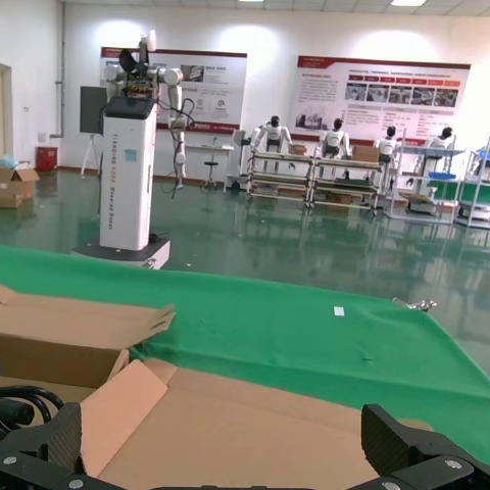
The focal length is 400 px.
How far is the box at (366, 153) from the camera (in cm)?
561.6
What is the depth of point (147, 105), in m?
2.48
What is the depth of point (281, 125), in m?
6.34
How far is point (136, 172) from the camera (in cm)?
251.7
